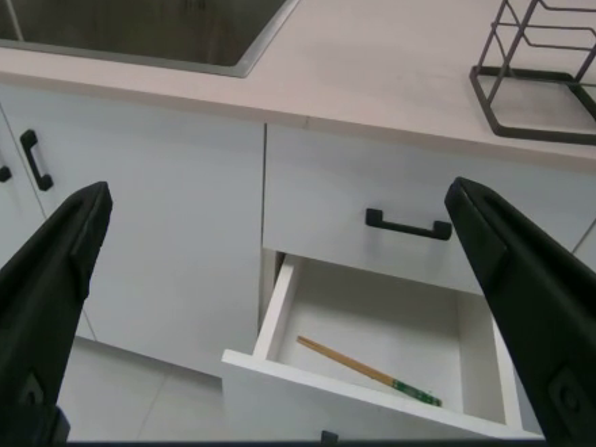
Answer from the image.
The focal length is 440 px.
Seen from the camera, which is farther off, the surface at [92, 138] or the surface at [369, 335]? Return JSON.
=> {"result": "surface at [369, 335]"}
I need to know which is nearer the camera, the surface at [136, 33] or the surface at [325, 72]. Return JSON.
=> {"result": "surface at [325, 72]"}
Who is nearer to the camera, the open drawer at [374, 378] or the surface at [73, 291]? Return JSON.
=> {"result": "surface at [73, 291]"}
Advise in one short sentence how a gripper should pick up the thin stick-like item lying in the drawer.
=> Grip it gently across its narrow width near the middle and lift it straight up.
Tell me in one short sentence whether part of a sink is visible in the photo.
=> Yes, part of a sink is visible at the top left.
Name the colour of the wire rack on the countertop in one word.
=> Black
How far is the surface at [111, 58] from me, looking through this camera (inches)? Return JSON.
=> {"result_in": 22.2}
